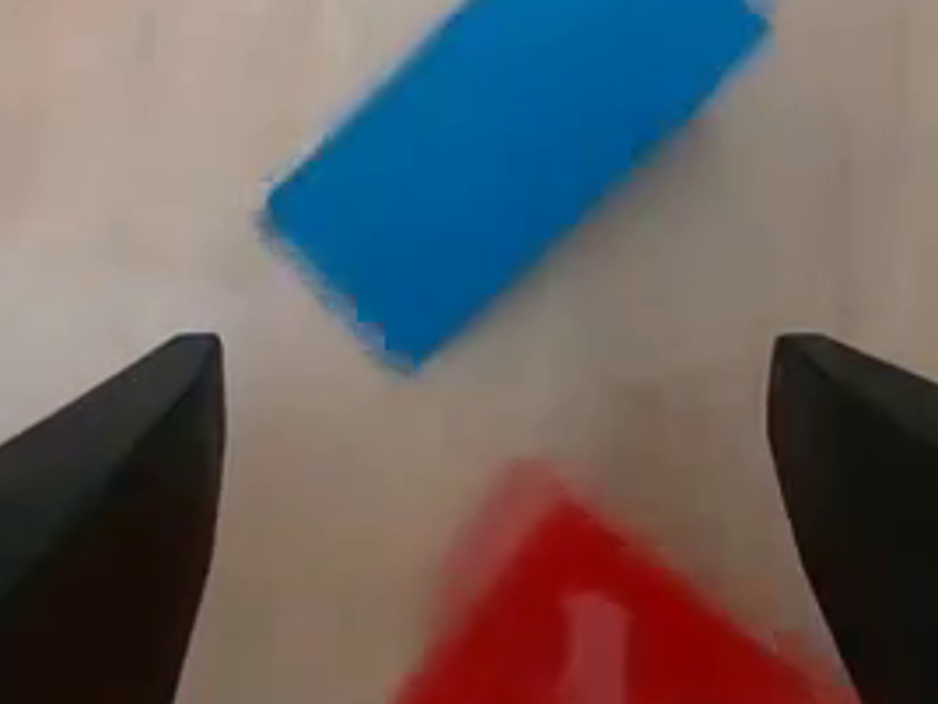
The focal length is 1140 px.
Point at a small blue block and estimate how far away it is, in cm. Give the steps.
Pixel: (589, 43)
Edges: (435, 34), (595, 202)
Apparent span = √((595 - 435)² + (202 - 34)²) = 232 px
True span ≈ 2.8 cm
Depth = focal length × true span / apparent span = 1140 × 2.8 / 232 = 13.8 cm
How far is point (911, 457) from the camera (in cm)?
8.2
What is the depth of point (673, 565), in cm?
14.8
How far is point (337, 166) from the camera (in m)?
0.136
